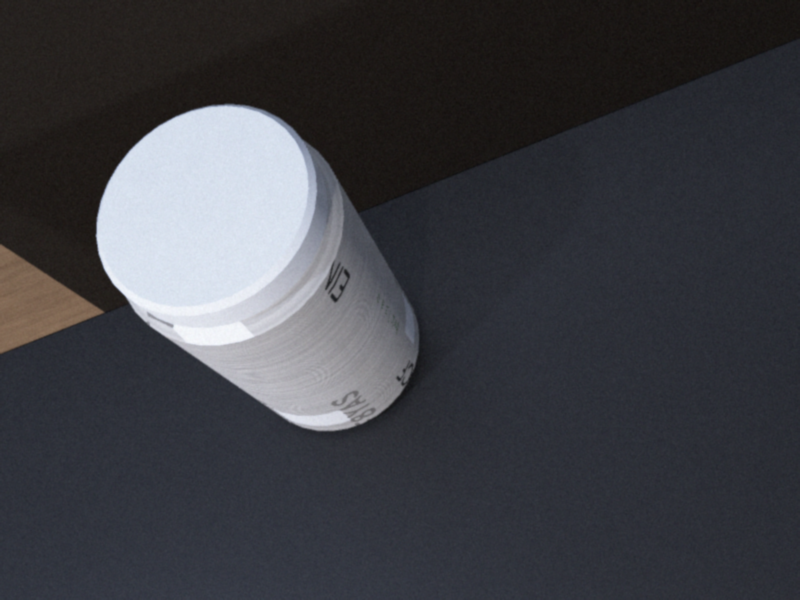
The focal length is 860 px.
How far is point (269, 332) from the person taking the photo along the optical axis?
0.267 meters

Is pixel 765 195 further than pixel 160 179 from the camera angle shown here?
Yes

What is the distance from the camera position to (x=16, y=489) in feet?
1.334

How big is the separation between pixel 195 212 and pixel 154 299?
30mm

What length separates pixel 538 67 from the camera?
89.9 centimetres

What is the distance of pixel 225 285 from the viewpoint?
0.251m

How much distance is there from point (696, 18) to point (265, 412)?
72.3 centimetres

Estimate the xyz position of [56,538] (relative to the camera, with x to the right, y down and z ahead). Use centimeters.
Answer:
(-15.6, 10.9, 39.3)

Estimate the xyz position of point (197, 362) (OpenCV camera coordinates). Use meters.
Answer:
(-0.096, 0.030, 0.410)

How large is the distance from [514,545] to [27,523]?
224 mm

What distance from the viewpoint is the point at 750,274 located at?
1.201ft

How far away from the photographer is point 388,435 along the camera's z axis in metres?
0.376

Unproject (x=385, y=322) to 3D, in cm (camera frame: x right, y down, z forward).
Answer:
(-0.6, 0.9, 32.9)

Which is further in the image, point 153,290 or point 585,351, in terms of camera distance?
point 585,351

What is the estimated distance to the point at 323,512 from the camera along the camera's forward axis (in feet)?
1.214

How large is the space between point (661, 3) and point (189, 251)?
2.447 feet

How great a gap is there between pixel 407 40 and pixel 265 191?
1.912 ft

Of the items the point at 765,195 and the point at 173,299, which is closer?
the point at 173,299

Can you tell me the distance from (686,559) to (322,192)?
200mm

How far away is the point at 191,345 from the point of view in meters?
0.273

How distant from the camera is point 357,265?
0.290 metres
